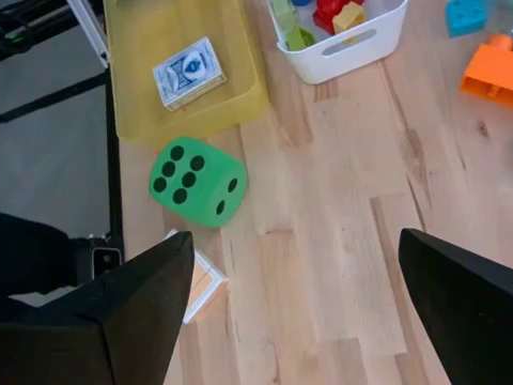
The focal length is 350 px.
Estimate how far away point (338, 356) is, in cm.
34.9
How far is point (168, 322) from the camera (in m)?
0.085
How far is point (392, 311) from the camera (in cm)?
34.2
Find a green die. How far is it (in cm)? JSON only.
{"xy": [199, 176], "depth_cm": 35.5}
